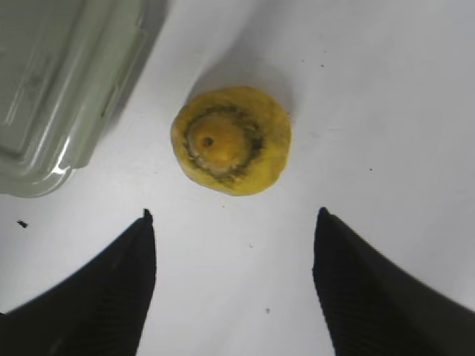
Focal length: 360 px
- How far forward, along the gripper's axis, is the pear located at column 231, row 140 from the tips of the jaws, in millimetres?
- 76 mm
